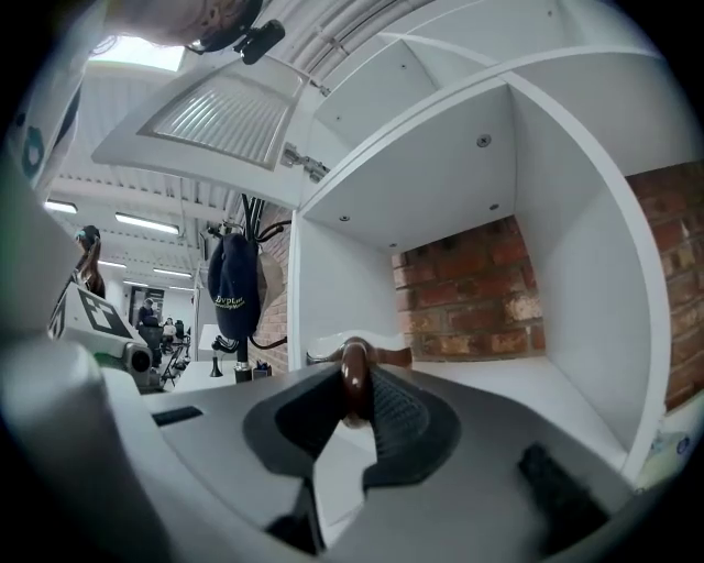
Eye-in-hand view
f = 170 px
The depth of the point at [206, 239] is 240.9 cm.
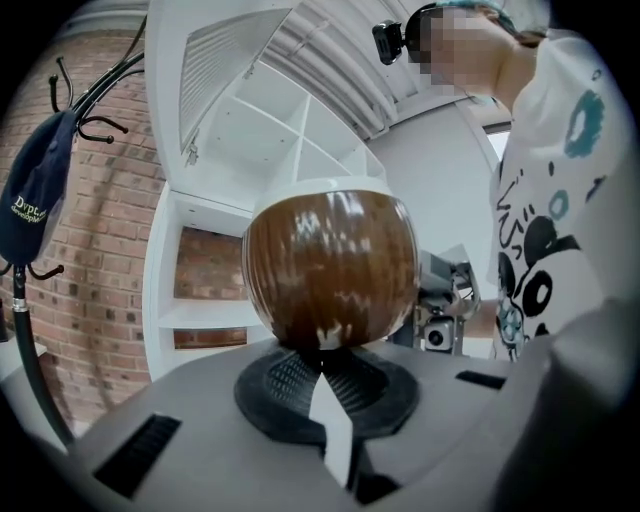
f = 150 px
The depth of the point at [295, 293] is 6.8 cm.
